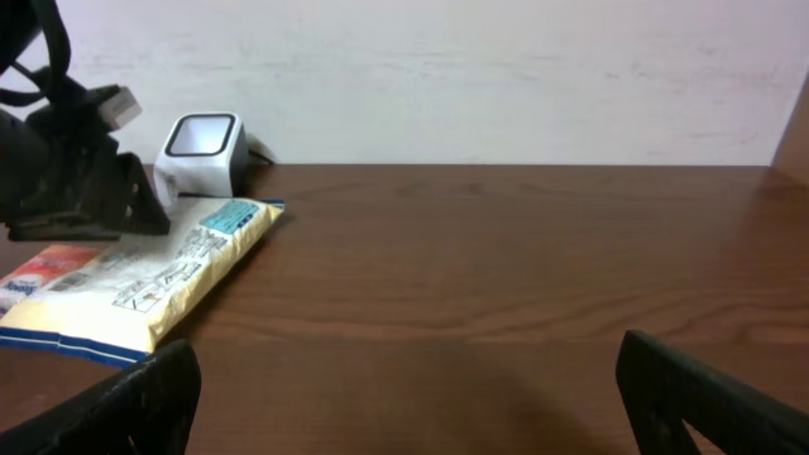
teleop check: sideways distance from claw to the long white snack bag at [99, 316]?
A: 22 cm left B: 22 cm right
A
Give me the side offset to the red-orange packet at [63, 258], measured from the fingertips.
A: 30 cm left B: 30 cm right
A
